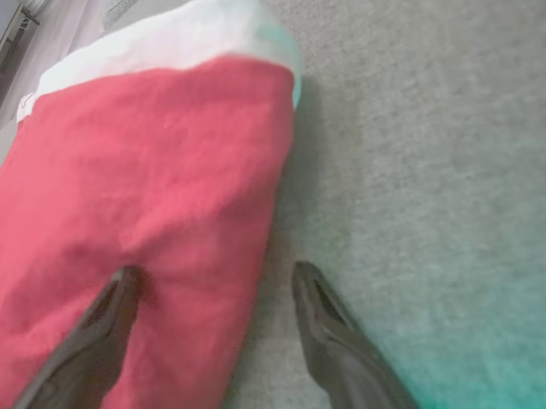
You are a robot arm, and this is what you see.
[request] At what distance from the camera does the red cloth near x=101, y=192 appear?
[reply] The camera is 98 mm from the red cloth near x=101, y=192.
